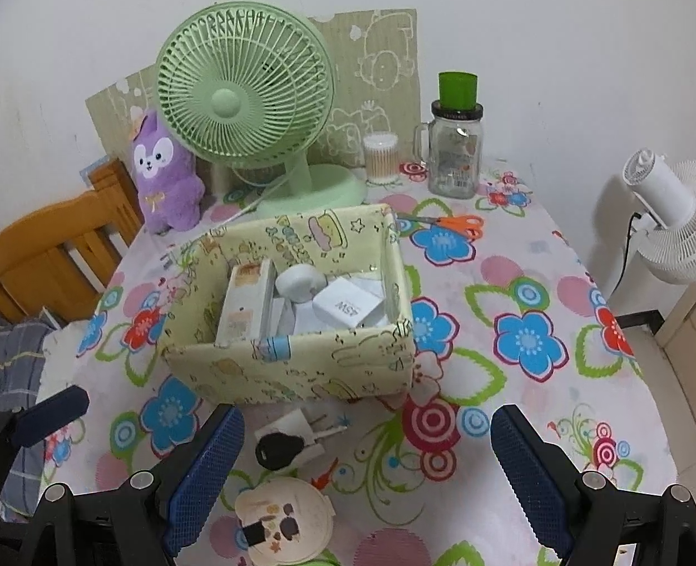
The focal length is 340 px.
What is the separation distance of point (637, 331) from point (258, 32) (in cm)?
153.8

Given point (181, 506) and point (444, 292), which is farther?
point (444, 292)

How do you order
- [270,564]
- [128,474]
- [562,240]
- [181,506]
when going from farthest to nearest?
[562,240], [128,474], [270,564], [181,506]

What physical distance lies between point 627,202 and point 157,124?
3.386 feet

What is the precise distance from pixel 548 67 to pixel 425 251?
43.8cm

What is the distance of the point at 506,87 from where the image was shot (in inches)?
19.14

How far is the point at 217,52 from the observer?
26.5 centimetres

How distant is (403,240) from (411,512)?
1.043ft

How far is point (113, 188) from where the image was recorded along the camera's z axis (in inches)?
21.06

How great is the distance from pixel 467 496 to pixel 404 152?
543 millimetres

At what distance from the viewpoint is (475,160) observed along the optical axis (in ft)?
1.433

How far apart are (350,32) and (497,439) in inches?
21.95

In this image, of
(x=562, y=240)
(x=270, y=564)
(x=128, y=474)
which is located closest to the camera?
(x=270, y=564)

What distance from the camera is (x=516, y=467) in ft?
0.271

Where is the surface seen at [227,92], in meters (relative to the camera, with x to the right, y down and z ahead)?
(-0.124, -0.197, 0.297)

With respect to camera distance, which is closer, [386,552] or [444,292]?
[386,552]

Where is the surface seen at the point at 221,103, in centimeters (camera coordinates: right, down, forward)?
(-13.3, -18.9, 30.6)

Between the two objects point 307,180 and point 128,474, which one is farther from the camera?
point 307,180

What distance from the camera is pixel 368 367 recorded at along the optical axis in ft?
0.810

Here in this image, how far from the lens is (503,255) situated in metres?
0.391

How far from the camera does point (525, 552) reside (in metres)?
0.171

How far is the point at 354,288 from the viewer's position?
335mm

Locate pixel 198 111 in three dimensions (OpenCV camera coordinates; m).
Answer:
(-0.164, -0.191, 0.317)
